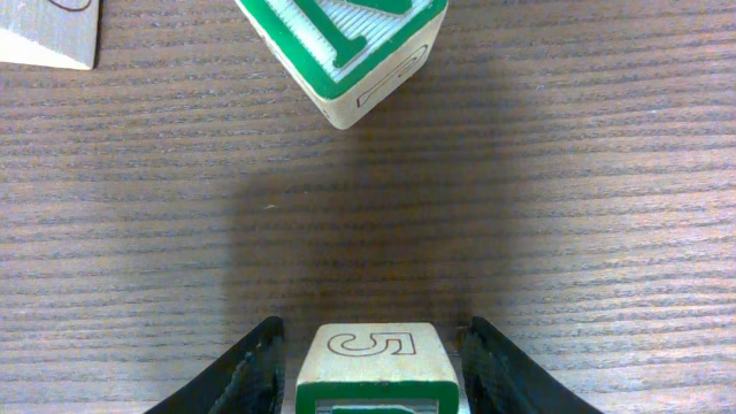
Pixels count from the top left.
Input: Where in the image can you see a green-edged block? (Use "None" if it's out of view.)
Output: (x=370, y=367)
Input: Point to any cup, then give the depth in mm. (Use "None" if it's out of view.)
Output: None
